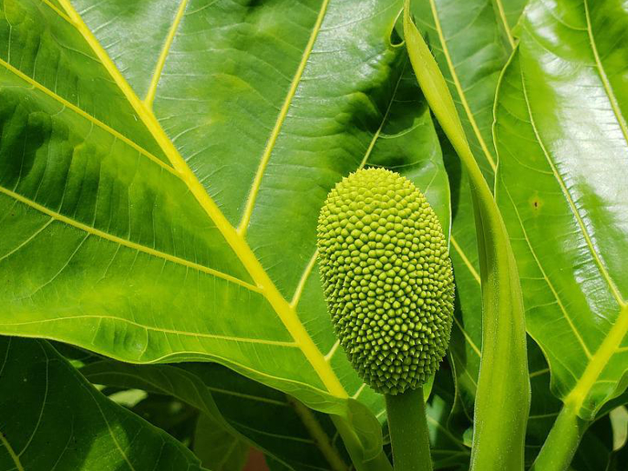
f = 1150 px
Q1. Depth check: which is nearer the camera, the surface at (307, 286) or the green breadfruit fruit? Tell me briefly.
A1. The green breadfruit fruit, by the look of it.

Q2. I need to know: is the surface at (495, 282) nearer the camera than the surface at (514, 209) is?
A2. Yes.

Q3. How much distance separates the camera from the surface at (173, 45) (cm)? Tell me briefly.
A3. It's 53.6 cm away.

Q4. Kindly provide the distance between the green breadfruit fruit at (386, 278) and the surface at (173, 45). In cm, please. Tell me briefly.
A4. Estimated: 16.7 cm.

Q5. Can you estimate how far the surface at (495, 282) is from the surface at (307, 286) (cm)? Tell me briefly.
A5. Around 11.1 cm, point to point.

